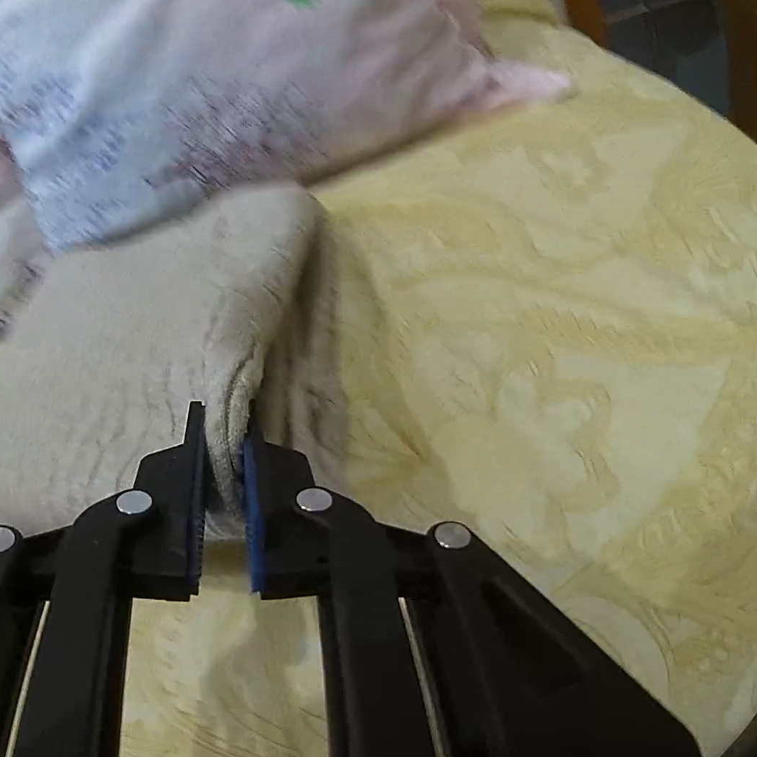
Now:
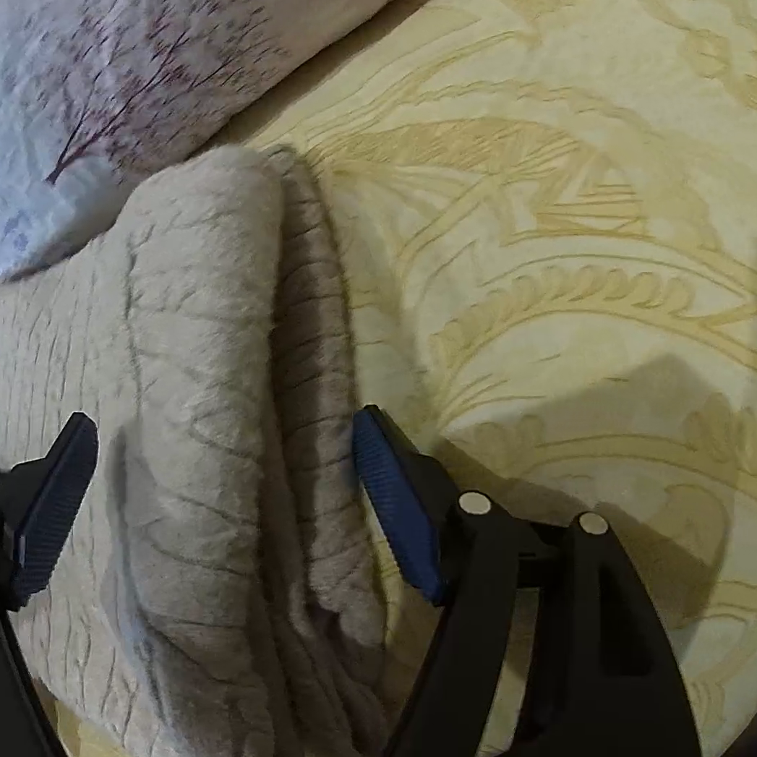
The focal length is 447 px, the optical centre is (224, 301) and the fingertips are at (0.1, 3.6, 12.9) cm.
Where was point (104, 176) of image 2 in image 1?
[191, 195]
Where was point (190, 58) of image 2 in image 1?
[279, 141]
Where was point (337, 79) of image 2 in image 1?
[352, 181]
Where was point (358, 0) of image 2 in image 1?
[376, 137]
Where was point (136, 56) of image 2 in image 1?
[252, 129]
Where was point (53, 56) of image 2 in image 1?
[203, 109]
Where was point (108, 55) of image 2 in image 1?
[237, 122]
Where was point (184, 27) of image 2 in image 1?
[284, 123]
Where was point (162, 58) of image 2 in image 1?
[264, 135]
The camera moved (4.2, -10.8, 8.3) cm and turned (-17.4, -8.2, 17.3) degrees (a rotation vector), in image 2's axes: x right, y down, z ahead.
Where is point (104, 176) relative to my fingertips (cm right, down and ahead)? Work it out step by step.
Same point in image 1: (191, 195)
Lens distortion: small
With the camera's turn undone = (191, 195) rotated by (17.4, 8.2, -17.3) degrees = (199, 46)
Disparity in y = 46 - 176 = -130 px
Pixels from centre = 46 - 301 = -255 px
Depth = (focal length · move down - pixels from centre · move ahead) / disparity = (447 · (-10.8) - (-255) · 8.3) / (-130) = (-4827.6 - (-2116.5)) / (-130) = -2711.1 / (-130) = 20.9 cm
Right of the camera ≈ -5.9 cm
Down from the camera ≈ -6.2 cm
From the fingertips = (right, down, depth) - fingertips = (-5.9, -6.2, 20.9) - (0.1, 3.6, 12.9) = (-6.0, -9.8, 8.0) cm
Would the fingertips close on that exact spot? no
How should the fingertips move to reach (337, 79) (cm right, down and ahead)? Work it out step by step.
Same point in image 1: (352, 181)
Lens distortion: significant, but it mostly cancels in the depth
With the camera's turn undone = (352, 181) rotated by (17.4, 8.2, -17.3) degrees = (377, -46)
Disparity in y = -46 - 79 = -125 px
Pixels from centre = -46 - 301 = -347 px
Depth = (focal length · move down - pixels from centre · move ahead) / disparity = (447 · (-10.8) - (-347) · 8.3) / (-125) = (-4827.6 - (-2880.1)) / (-125) = -1947.5 / (-125) = 15.6 cm
Right of the camera ≈ 4.4 cm
Down from the camera ≈ -8.7 cm
From the fingertips = (right, down, depth) - fingertips = (4.4, -8.7, 15.6) - (0.1, 3.6, 12.9) = (4.3, -12.3, 2.7) cm
Would the fingertips close on that exact spot? no
